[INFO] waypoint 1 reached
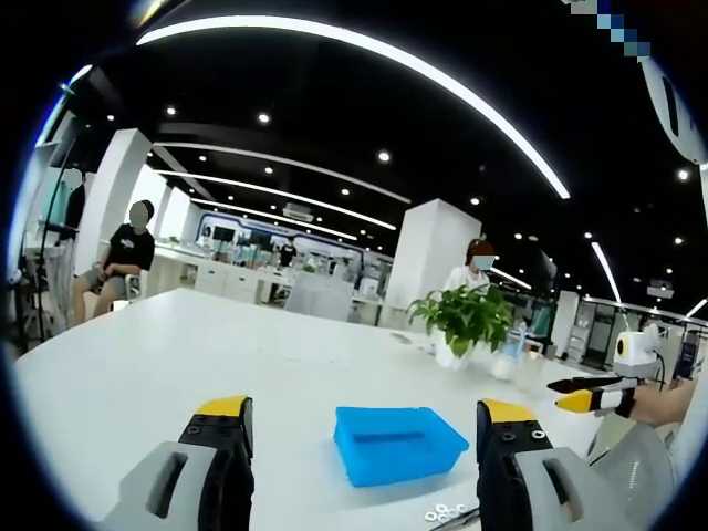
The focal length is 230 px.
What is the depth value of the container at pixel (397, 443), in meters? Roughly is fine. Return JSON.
{"value_m": 0.3}
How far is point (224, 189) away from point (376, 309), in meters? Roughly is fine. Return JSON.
{"value_m": 4.7}
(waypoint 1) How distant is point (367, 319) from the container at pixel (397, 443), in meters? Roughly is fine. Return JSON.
{"value_m": 3.8}
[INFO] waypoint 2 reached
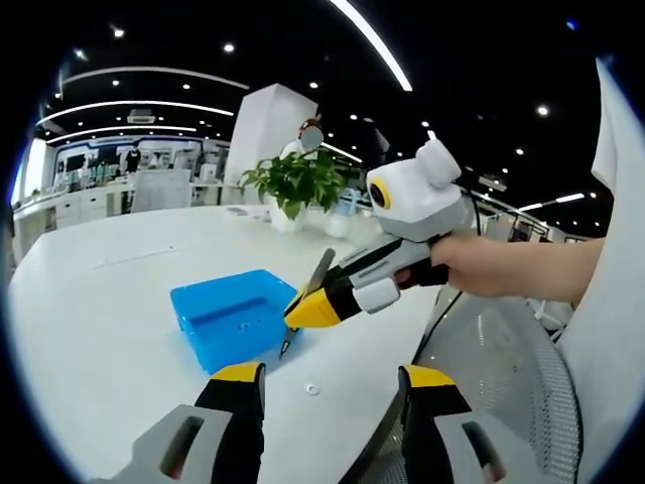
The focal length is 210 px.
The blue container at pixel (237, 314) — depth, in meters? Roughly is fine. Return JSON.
{"value_m": 0.3}
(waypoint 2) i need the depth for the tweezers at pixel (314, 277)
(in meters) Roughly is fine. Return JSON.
{"value_m": 0.2}
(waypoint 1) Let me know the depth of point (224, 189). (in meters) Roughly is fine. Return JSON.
{"value_m": 4.7}
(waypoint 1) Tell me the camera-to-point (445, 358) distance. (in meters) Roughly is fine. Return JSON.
{"value_m": 0.8}
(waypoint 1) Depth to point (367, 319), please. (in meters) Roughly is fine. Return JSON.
{"value_m": 4.1}
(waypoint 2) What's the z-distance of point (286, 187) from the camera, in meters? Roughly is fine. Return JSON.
{"value_m": 0.7}
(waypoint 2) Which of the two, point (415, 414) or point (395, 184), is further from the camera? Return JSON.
{"value": "point (395, 184)"}
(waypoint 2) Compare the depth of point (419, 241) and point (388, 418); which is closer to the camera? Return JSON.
{"value": "point (419, 241)"}
